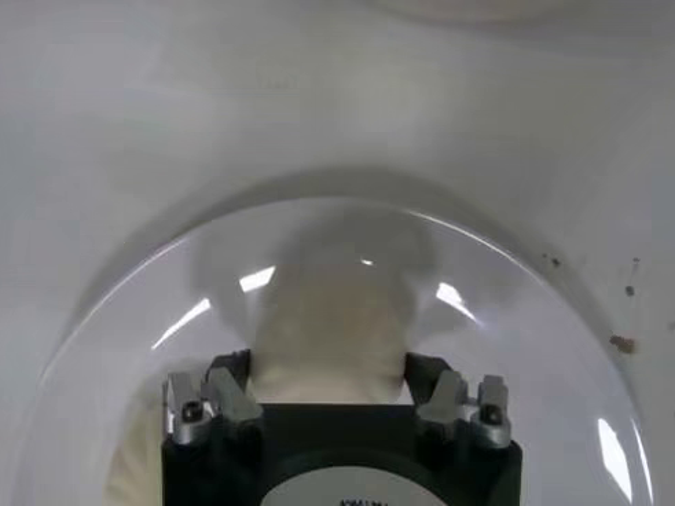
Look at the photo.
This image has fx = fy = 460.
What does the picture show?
A black and silver gripper is over a round, shiny white plate holding pale, cream-coloured items, on a white surface with a few brown specks.
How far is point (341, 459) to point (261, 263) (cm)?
I get 12 cm.
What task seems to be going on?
Picking up or placing a pale, soft-looking item.
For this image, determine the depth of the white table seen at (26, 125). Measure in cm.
Maybe 24 cm.
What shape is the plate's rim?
The rim is round.
